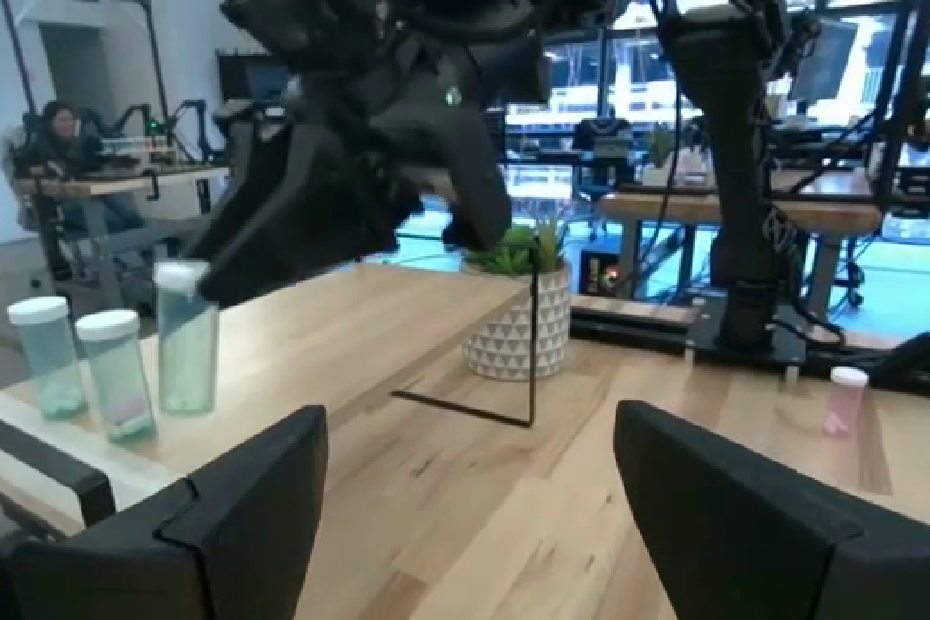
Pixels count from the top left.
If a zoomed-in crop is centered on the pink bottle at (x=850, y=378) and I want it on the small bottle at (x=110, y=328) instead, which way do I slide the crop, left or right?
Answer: left
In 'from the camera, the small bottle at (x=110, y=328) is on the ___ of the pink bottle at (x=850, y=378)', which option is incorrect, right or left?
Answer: right
